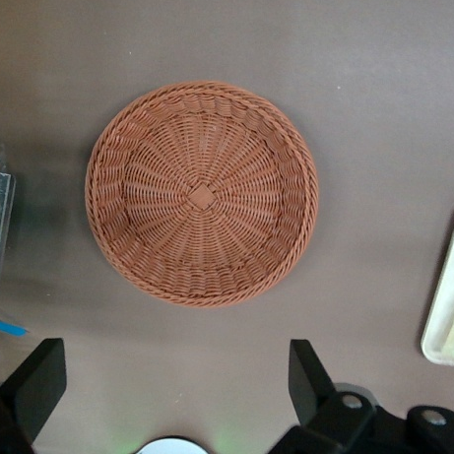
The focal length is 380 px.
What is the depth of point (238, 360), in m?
0.617
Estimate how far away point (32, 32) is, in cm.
48.0
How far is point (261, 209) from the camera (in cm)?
51.9
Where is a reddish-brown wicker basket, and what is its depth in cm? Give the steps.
Location: (202, 177)
Opposite edges: (86, 194), (317, 194)
Span in the image = 317 - 86 = 231 px
True span ≈ 28.9 cm
Depth = focal length × true span / span in the image = 380 × 28.9 / 231 = 47.5 cm
